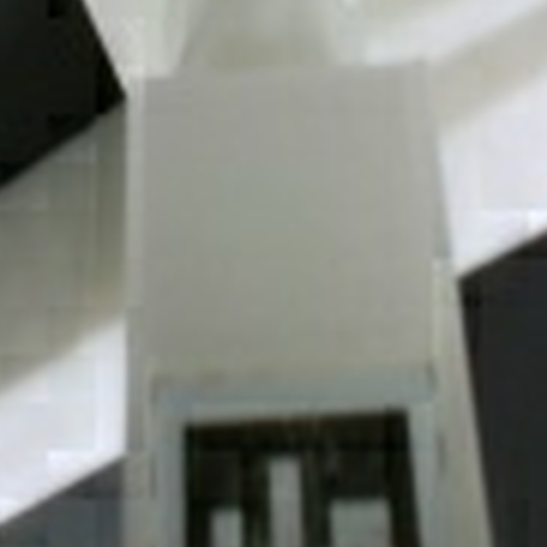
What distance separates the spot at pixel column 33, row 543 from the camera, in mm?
250 mm
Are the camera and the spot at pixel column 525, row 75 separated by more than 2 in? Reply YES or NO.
YES
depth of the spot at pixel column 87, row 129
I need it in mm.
181 mm
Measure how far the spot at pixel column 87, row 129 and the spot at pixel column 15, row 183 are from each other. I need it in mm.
17 mm
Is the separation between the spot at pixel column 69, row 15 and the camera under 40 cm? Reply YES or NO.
YES
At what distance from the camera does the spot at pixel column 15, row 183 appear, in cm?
18.7 cm
